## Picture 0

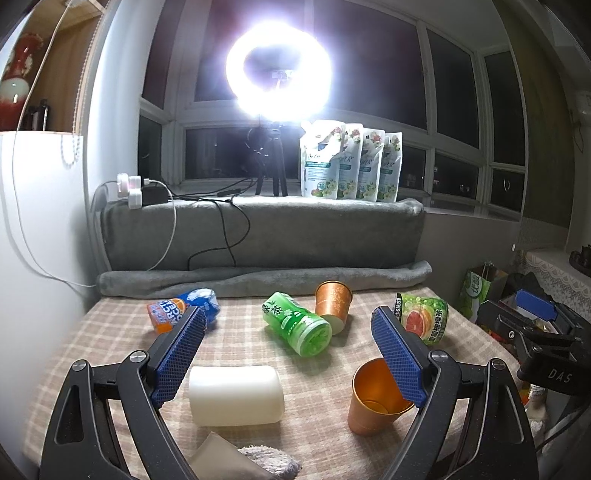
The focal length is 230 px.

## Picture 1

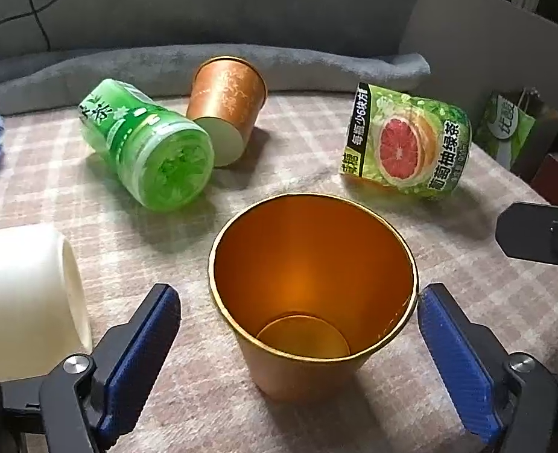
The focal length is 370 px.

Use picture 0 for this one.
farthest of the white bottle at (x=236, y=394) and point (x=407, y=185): point (x=407, y=185)
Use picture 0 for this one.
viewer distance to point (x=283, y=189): 57 cm
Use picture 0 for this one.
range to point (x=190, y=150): 110 cm
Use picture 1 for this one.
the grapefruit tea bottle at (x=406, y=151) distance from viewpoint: 26 cm
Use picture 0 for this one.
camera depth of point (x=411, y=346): 8 cm
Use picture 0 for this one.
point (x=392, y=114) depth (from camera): 122 cm
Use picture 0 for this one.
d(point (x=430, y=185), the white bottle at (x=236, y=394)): 161 cm
